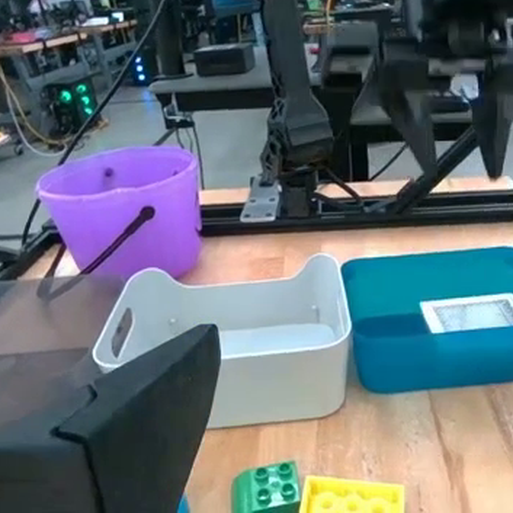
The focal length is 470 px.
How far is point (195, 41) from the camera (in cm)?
104.3
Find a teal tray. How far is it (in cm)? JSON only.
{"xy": [410, 358], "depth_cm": 38.4}
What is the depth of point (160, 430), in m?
0.08
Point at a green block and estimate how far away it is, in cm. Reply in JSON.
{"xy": [265, 491], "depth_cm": 31.1}
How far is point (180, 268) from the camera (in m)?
0.57
